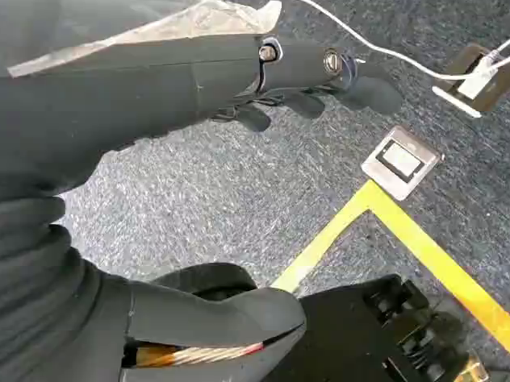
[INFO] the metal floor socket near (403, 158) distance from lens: 61.2 centimeters
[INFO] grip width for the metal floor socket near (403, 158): 9.9 centimeters
